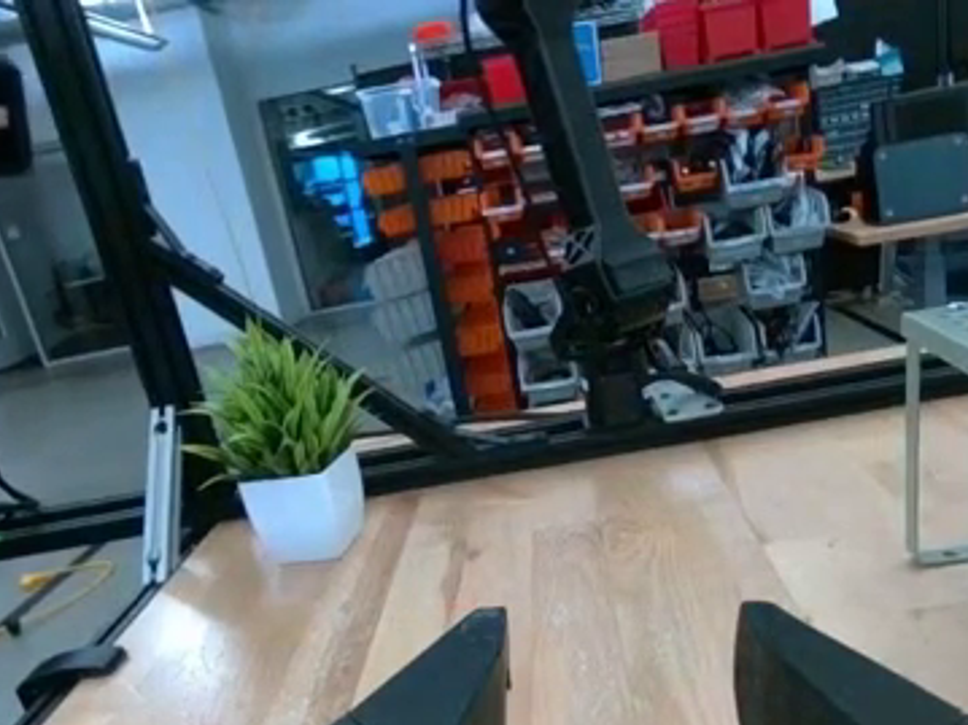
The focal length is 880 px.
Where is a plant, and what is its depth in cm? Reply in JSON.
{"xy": [284, 402], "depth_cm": 58.1}
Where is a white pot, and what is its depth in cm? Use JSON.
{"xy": [300, 510], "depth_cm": 60.7}
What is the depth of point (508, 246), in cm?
238.4
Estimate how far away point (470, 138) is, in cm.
232.4
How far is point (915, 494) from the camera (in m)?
0.46
